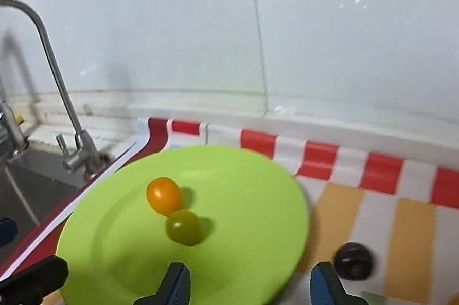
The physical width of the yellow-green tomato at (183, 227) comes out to 1.1 inches.
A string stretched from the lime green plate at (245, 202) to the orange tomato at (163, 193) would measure 2.8 inches.
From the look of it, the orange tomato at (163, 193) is 10.6 inches from the camera.
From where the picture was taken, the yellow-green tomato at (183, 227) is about 9.6 inches away.
